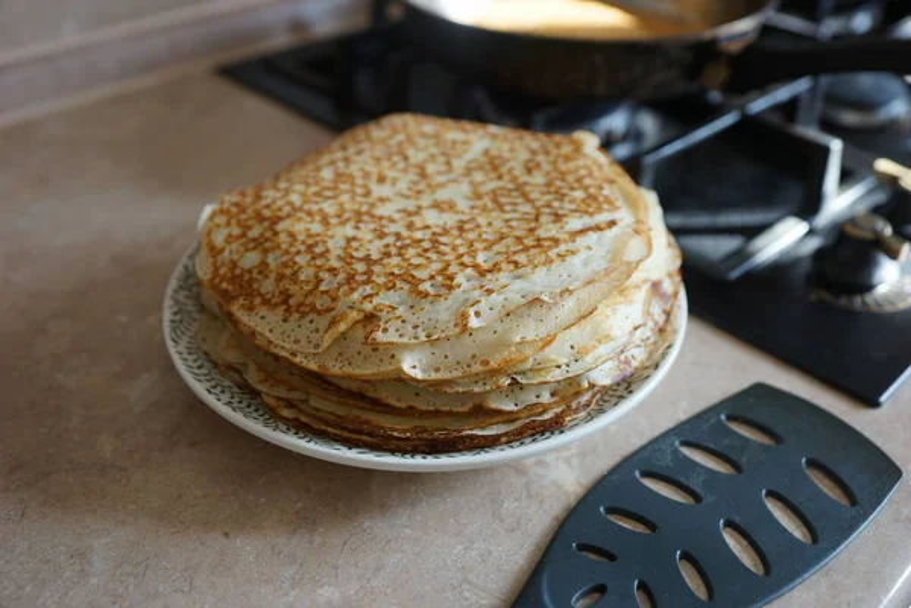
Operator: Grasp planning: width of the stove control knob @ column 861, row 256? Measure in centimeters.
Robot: 5.0 cm
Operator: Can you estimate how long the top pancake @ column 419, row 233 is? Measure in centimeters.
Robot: 20.8 cm
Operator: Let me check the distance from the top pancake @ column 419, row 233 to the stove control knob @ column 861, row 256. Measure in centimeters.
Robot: 25.3 cm
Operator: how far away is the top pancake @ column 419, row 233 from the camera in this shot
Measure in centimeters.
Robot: 64.8 cm
